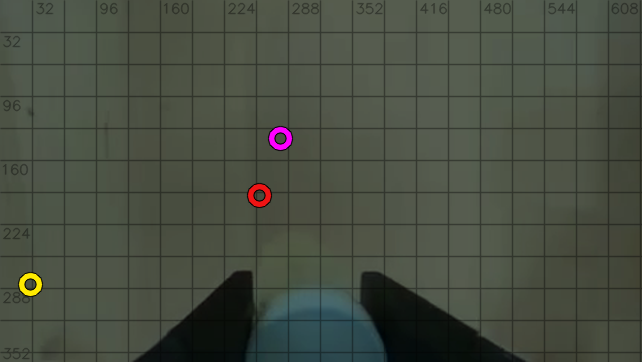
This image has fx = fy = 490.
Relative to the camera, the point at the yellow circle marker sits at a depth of 18.8 cm.
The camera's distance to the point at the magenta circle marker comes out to 19.6 cm.
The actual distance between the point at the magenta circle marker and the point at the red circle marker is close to 2.4 cm.
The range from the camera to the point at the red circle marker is 19.6 cm.
